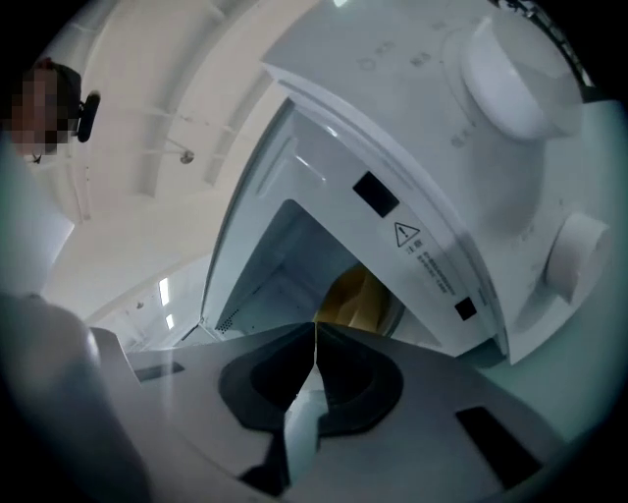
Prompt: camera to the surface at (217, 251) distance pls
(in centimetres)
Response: 11.9 centimetres

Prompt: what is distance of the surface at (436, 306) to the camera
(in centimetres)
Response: 8.0 centimetres

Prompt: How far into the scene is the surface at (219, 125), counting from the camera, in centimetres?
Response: 202.2 centimetres

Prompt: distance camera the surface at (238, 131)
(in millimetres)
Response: 2496 millimetres

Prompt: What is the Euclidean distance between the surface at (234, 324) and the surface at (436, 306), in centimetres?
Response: 31.3 centimetres

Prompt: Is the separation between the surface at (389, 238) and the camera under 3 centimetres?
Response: no

